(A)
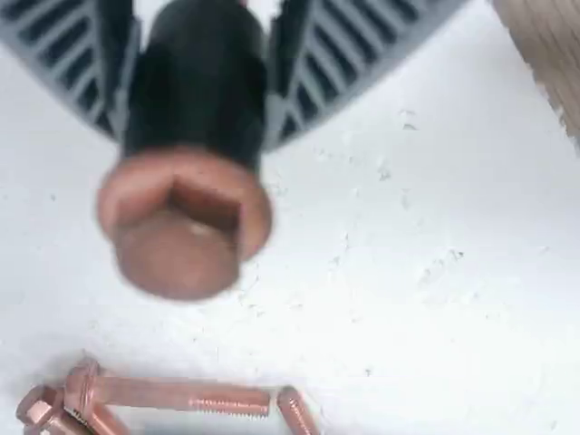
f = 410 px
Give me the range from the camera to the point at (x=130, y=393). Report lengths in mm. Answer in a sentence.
As far as I can tell, the point at (x=130, y=393) is 218 mm from the camera.
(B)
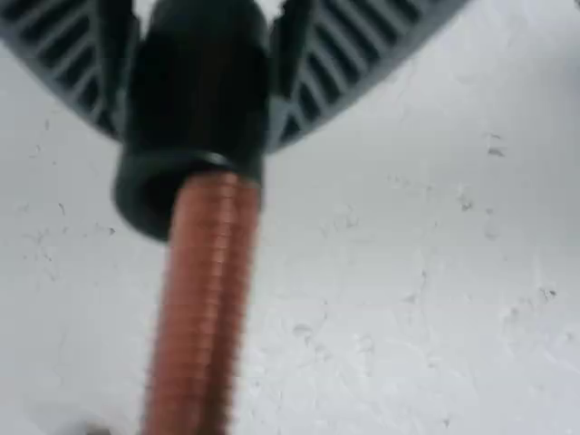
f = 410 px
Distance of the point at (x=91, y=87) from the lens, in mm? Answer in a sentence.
The point at (x=91, y=87) has a depth from the camera of 95 mm.
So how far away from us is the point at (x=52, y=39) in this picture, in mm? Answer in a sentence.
As far as I can tell, the point at (x=52, y=39) is 83 mm from the camera.
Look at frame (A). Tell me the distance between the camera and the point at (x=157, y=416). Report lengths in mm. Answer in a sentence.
Along the camera's viewing axis, the point at (x=157, y=416) is 218 mm out.
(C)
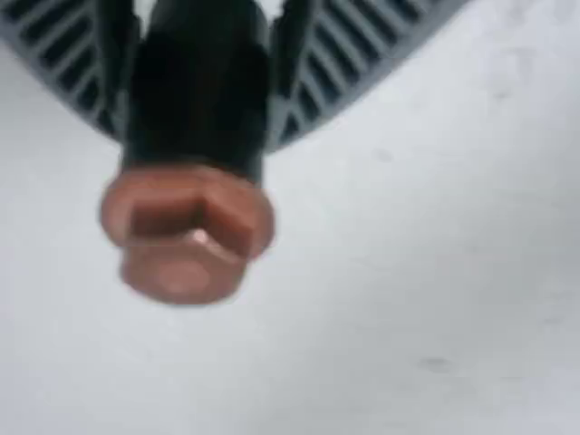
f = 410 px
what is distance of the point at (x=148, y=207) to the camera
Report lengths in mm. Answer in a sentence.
As far as I can tell, the point at (x=148, y=207) is 96 mm from the camera.
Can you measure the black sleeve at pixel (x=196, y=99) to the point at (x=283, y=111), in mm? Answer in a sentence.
distance from the black sleeve at pixel (x=196, y=99) to the point at (x=283, y=111) is roughly 25 mm
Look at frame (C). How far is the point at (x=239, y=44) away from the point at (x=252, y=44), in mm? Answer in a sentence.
distance from the point at (x=239, y=44) to the point at (x=252, y=44) is roughly 5 mm
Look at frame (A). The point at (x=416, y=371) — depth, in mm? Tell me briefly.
The point at (x=416, y=371) sits 218 mm from the camera.
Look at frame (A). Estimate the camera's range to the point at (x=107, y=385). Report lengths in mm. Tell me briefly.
The depth of the point at (x=107, y=385) is 220 mm.
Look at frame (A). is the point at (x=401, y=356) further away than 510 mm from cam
no
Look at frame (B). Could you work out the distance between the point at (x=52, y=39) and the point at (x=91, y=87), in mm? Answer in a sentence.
The point at (x=52, y=39) and the point at (x=91, y=87) sit about 13 mm from each other.
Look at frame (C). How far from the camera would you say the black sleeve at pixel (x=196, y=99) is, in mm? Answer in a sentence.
The black sleeve at pixel (x=196, y=99) sits 103 mm from the camera.
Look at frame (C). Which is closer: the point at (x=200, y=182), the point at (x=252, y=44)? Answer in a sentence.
Between the point at (x=200, y=182) and the point at (x=252, y=44), the one more in the foreground is the point at (x=200, y=182).
